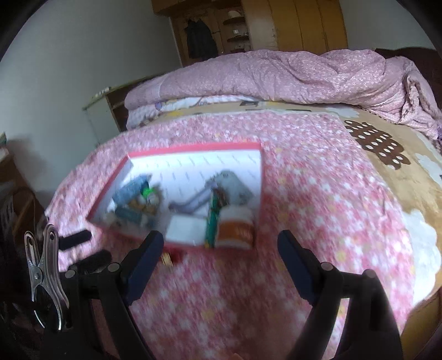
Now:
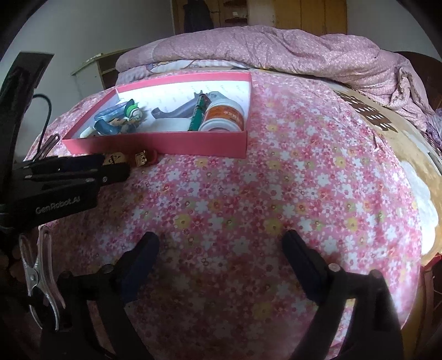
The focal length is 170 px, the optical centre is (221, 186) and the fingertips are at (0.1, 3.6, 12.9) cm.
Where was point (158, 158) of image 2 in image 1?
[182, 257]
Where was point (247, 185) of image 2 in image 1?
[257, 286]
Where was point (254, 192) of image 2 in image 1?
[262, 292]
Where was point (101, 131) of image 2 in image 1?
[123, 217]
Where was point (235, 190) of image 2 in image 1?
[247, 291]
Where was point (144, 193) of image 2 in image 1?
[175, 292]
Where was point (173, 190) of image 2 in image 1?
[198, 289]
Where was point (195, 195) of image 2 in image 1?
[216, 295]
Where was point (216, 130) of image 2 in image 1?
[230, 248]
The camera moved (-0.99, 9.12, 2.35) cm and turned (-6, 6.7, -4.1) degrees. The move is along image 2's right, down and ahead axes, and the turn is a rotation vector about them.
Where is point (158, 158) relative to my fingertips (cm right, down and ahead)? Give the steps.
Match in image 1: (182, 257)
Lens distortion: too large to triangulate
Estimated depth: about 16.9 cm
Right of the camera: about -6.6 cm
Down from the camera: about -2.9 cm
Offset = (right, down, depth) - fingertips = (-6.6, -2.9, 16.9) - (0.1, 3.6, 12.9) = (-6.7, -6.5, 4.0) cm
Would closing now pinch that exact spot? no
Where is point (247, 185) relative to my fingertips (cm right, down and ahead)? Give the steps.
Match in image 1: (257, 286)
Lens distortion: too large to triangulate
Estimated depth: about 14.3 cm
Right of the camera = (x - centre x) * depth / focal length = (247 - 221) * 14.3 / 170 = 2.2 cm
Down from the camera = (y - centre y) * depth / focal length = (185 - 186) * 14.3 / 170 = -0.1 cm
Offset = (right, down, depth) - fingertips = (2.2, -0.1, 14.3) - (0.1, 3.6, 12.9) = (2.1, -3.7, 1.4) cm
Would closing now pinch that exact spot? no
